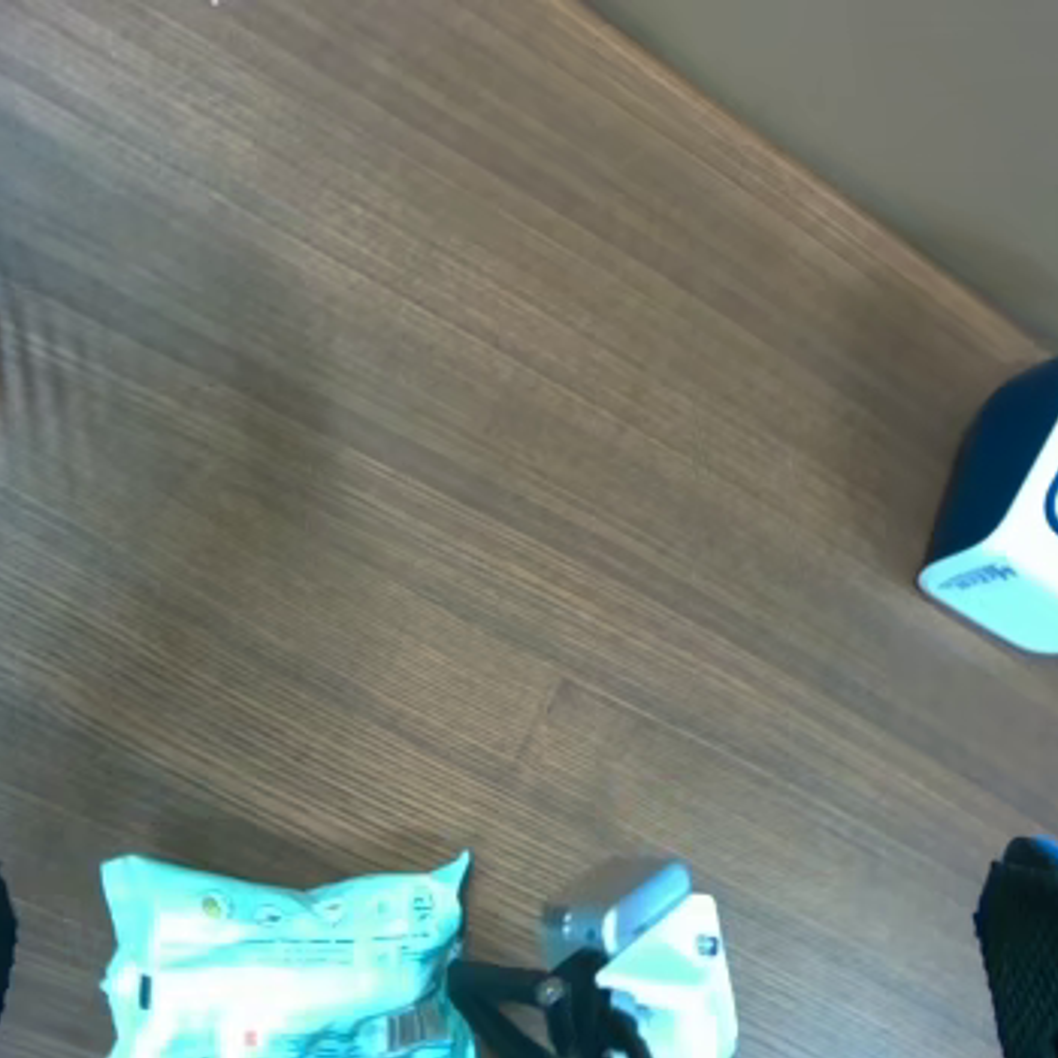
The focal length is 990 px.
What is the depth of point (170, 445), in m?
0.361
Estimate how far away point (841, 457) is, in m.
0.455
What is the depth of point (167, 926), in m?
0.315
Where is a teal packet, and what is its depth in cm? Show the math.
Location: (273, 980)
Edges: (106, 972), (444, 969)
Apparent size = √((444 − 106)² + (972 − 969)²) = 338 px
Real size ≈ 11.2 cm
Depth = focal length × real size / apparent size = 990 × 11.2 / 338 = 32.8 cm
